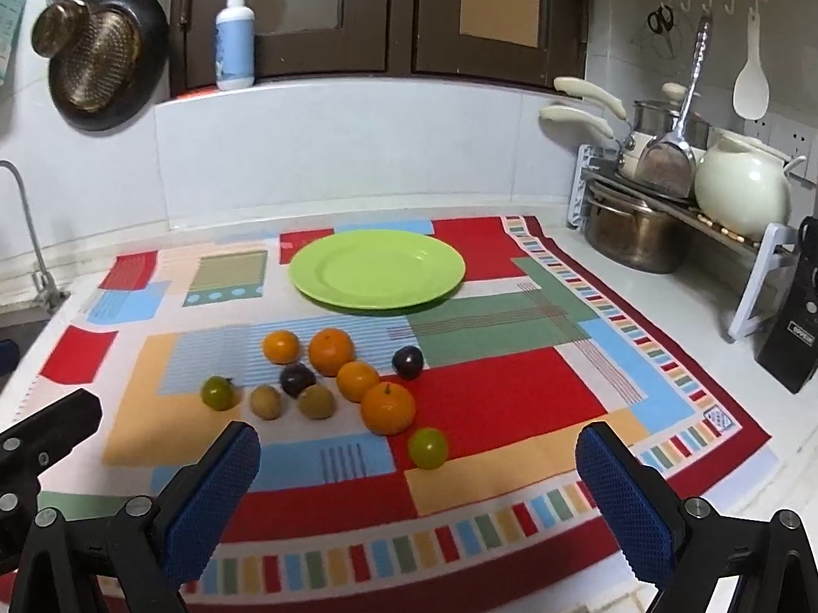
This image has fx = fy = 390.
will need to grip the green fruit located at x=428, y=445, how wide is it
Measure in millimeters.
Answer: About 27 millimeters, judging by the image.
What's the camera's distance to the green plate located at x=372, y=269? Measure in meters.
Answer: 0.503 meters.
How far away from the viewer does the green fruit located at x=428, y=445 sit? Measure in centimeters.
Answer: The camera is 24.8 centimeters from the green fruit located at x=428, y=445.
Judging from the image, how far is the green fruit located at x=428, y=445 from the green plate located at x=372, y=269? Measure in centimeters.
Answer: approx 30.0 centimeters
